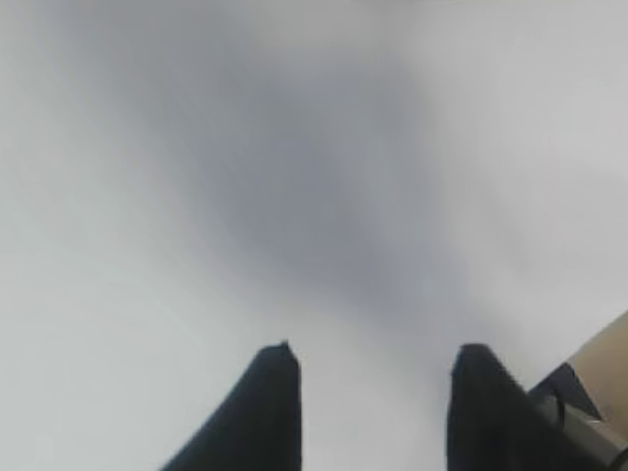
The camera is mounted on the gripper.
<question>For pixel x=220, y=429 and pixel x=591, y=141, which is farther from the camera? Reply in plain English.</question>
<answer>Pixel x=591, y=141 is the more distant one.</answer>
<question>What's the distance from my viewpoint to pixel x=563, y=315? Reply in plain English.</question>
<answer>Around 0.413 metres.</answer>
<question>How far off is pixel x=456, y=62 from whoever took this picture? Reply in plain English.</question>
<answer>I'd estimate 0.399 metres.</answer>
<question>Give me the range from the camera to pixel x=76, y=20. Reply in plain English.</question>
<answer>Its depth is about 0.345 metres.</answer>
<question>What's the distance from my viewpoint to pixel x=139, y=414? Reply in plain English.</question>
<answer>Estimated at 0.350 metres.</answer>
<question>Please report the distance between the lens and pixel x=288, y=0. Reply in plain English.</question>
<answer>0.373 metres from the camera.</answer>
